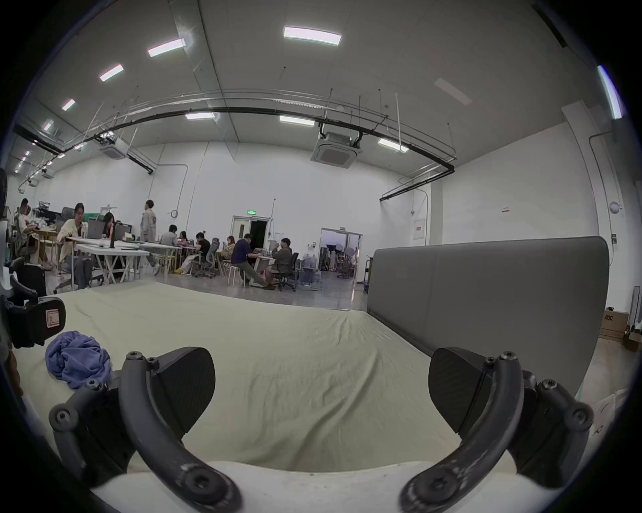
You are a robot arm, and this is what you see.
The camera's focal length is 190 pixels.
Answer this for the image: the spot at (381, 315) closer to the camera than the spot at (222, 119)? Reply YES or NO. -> YES
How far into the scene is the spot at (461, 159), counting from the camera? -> roughly 17 feet
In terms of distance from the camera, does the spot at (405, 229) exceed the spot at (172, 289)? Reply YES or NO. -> YES
